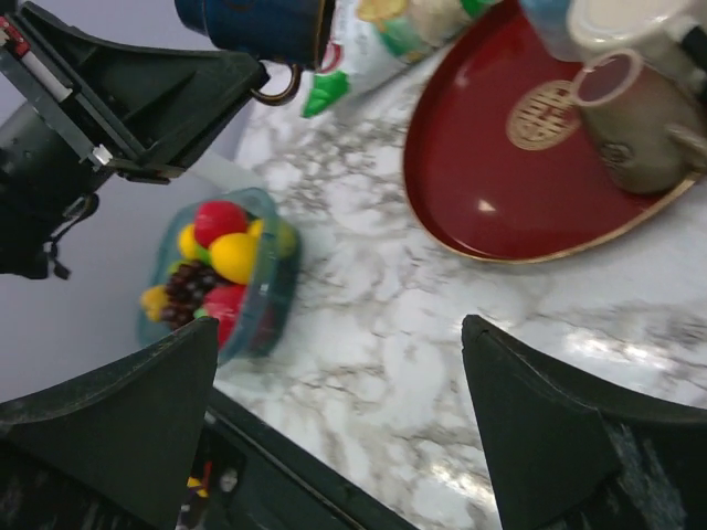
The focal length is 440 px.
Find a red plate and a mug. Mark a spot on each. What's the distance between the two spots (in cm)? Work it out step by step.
Red plate: pixel (509, 182), depth ~ 40.1 cm
Mug: pixel (644, 124), depth ~ 26.3 cm
Gap across the image ~ 3.6 cm
Depth gap = 40.1 - 26.3 = 13.8 cm
Straight-line distance = sqrt(gap across the image**2 + depth gap**2) = sqrt(3.6**2 + 13.8**2) = 14.3 cm
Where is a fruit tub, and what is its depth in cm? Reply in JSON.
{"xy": [256, 334], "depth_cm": 53.3}
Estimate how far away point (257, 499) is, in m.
0.519
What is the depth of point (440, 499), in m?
0.360
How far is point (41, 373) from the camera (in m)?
0.721
